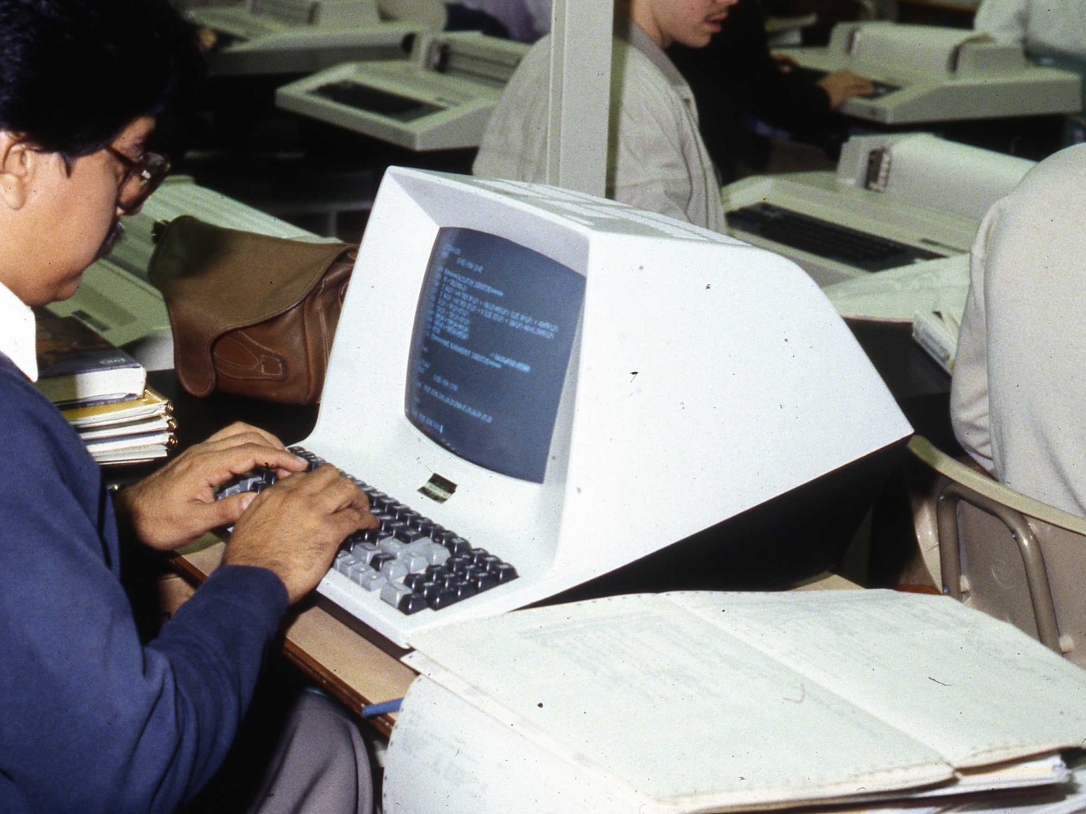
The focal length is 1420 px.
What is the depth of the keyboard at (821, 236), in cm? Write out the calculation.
Endpoints: (727, 214), (943, 256)
Actual size ≈ 38.1 cm
Size in pixels = √((943 − 727)² + (256 − 214)²) = 220 px
Depth = focal length × actual size ÷ size in pixels = 1420 × 38.1 ÷ 220 = 245.9 cm
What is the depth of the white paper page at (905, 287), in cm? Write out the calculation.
Endpoints: (824, 293), (969, 269)
Actual size ≈ 21.4 cm
Size in pixels = √((969 − 824)² + (293 − 269)²) = 147 px
Depth = focal length × actual size ÷ size in pixels = 1420 × 21.4 ÷ 147 = 206.7 cm
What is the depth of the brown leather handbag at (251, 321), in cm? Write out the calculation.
Endpoints: (147, 273), (352, 273)
Actual size ≈ 22.7 cm
Size in pixels = 352 − 147 = 205 px
Depth = focal length × actual size ÷ size in pixels = 1420 × 22.7 ÷ 205 = 157.2 cm
